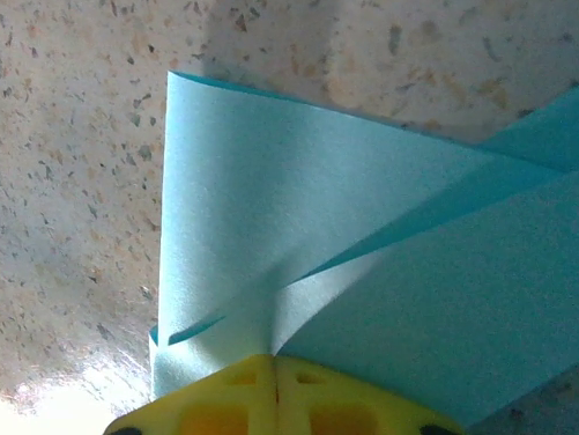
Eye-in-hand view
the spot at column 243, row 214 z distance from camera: 8.0 cm
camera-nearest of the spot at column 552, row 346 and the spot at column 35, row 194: the spot at column 552, row 346
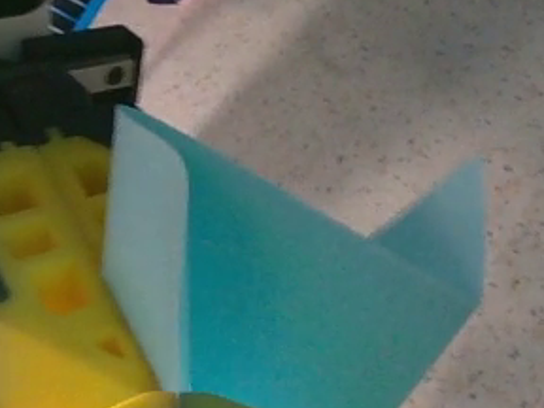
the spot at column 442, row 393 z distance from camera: 29.0 cm
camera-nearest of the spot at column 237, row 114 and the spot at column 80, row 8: the spot at column 237, row 114
